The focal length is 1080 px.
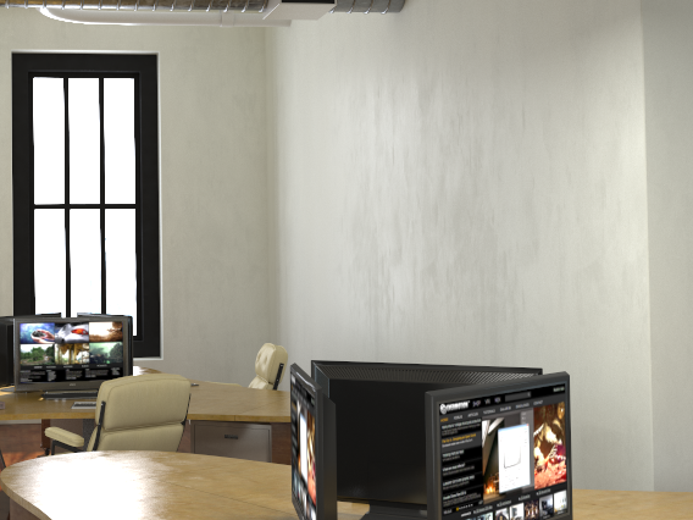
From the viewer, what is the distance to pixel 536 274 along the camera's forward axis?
621cm

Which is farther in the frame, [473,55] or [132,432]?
[473,55]

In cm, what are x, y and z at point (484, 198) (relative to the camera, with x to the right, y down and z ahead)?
(80, -37, 678)

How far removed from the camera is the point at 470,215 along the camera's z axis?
6.98 m

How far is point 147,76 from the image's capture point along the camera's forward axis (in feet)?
38.1

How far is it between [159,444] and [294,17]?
129 inches

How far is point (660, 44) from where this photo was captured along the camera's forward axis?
5274mm

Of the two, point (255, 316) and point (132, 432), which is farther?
point (255, 316)

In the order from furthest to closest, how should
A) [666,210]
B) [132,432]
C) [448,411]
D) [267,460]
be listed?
[267,460] → [132,432] → [666,210] → [448,411]

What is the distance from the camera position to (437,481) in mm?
3106

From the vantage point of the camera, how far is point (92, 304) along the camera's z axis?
746 inches

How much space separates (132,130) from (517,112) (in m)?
14.0

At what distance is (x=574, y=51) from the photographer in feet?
19.0

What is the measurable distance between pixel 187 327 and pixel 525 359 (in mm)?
5830

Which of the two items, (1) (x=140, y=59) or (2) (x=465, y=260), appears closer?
(2) (x=465, y=260)

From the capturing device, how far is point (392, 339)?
8285 millimetres

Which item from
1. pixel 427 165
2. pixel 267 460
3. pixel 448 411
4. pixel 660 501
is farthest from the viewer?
pixel 427 165

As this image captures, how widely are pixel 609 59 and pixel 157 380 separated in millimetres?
2882

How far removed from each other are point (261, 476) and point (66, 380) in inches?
119

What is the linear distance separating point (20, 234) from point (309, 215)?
3.22 metres

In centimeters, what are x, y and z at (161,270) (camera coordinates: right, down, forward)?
(-196, 12, 1147)

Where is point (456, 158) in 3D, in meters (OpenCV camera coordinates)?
(0.68, -0.65, 7.15)

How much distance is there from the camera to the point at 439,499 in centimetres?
312
